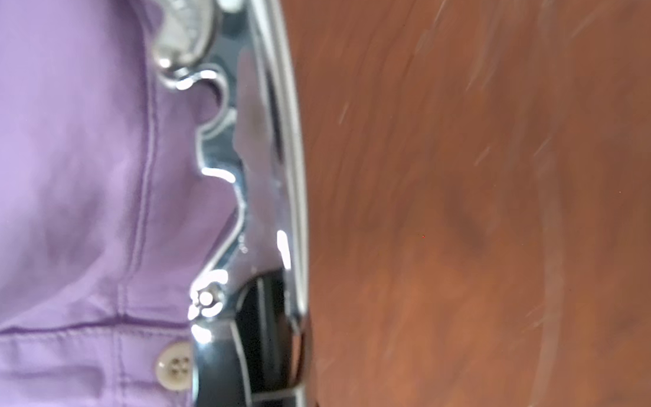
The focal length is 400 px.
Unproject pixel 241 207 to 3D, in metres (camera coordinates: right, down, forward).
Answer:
(-0.015, 0.000, 0.067)

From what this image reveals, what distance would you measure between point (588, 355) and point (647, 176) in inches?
3.48

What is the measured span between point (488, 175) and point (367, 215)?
0.061 meters

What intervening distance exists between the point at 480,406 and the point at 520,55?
0.151 m

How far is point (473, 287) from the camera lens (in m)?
0.192

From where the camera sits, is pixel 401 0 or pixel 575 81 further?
pixel 575 81

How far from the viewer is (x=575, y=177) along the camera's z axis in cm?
20.9

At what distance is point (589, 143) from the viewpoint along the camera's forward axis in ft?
0.692

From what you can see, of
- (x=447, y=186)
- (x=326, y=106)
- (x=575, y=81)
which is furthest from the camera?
(x=575, y=81)

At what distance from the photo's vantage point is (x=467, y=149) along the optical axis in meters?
0.189

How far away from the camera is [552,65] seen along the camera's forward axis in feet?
0.663

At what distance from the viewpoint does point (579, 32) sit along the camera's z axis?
8.14 inches

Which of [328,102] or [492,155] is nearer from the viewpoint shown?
[328,102]

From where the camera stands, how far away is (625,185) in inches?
8.64

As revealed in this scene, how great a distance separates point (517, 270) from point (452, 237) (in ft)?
0.124

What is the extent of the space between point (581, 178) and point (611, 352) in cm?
8.2

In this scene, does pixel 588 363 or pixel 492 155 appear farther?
pixel 588 363

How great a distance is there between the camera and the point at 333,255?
169 millimetres

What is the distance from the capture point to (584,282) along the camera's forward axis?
21.3cm

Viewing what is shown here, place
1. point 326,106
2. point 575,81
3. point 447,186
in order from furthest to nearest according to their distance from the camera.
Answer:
point 575,81 > point 447,186 > point 326,106

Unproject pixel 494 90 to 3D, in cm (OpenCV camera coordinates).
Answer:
(7.6, -4.9, 19.2)

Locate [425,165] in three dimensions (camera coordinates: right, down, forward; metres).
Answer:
(0.042, -0.016, 0.182)

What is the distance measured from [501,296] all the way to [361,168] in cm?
8.8
